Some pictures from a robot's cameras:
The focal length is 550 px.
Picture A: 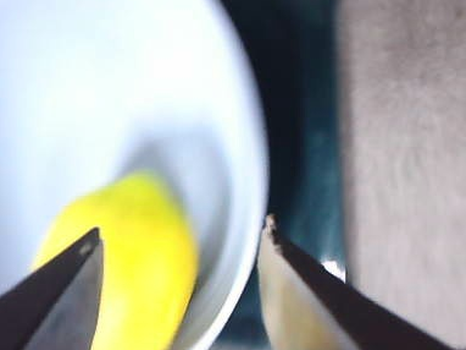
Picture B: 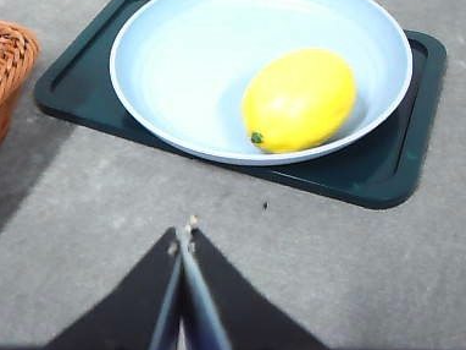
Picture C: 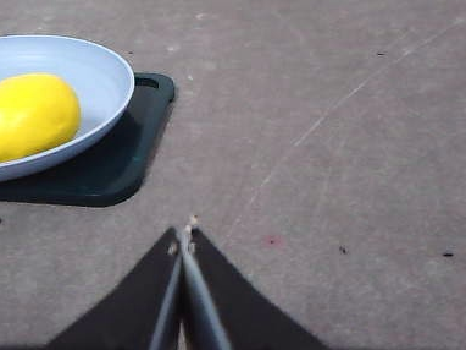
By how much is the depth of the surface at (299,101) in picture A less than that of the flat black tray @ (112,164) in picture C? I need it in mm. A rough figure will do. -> 165 mm
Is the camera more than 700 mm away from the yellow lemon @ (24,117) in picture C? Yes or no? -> No
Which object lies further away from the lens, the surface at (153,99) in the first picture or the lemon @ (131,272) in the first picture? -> The surface at (153,99) in the first picture
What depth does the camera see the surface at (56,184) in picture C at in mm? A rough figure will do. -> 332 mm
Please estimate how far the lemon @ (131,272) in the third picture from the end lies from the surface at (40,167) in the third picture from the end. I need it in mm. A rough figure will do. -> 91 mm
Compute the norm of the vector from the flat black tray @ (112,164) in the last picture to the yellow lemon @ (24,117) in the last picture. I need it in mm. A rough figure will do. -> 64 mm
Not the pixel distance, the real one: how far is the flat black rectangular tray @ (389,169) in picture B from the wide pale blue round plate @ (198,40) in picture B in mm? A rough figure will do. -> 169 mm
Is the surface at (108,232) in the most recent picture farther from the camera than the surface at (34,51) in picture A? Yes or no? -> Yes
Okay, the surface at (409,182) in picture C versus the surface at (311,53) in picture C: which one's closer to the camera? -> The surface at (409,182) in picture C
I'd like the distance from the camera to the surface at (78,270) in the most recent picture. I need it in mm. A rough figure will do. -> 286 mm
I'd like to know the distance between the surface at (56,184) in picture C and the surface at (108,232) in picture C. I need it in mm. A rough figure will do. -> 53 mm
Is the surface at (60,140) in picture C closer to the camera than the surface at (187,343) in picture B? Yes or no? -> No
